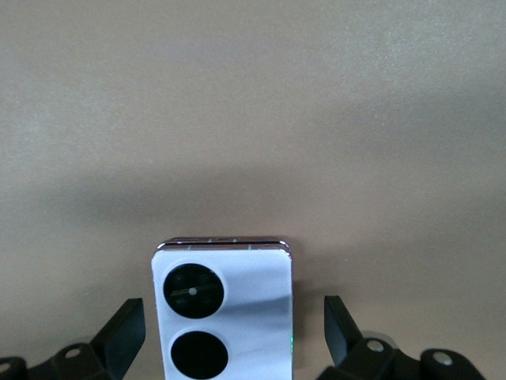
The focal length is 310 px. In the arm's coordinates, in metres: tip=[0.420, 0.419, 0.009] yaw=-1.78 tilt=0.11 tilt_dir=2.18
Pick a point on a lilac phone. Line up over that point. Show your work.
Lilac phone: at (225, 273)
Where the gripper would land: (234, 302)
Gap right in the image ≈ -0.002 m
Gap up in the image ≈ 0.021 m
Image right, in the arm's axes = (cos(yaw), sin(yaw)) = (cos(-1.78), sin(-1.78)) = (-0.208, -0.978)
Image up, in the arm's axes = (-sin(yaw), cos(yaw)) = (0.978, -0.208)
Move = gap right × image right + gap up × image up = -0.002 × (-0.208, -0.978) + 0.021 × (0.978, -0.208) = (0.021, -0.002) m
Target = tip + move = (0.420, 0.419) + (0.021, -0.002) = (0.441, 0.417) m
Distance to move = √(0.021² + (-0.002)²) = 0.021 m
Already lined up (within 0.02 m)? 0.021 ≥ 0.02, so no
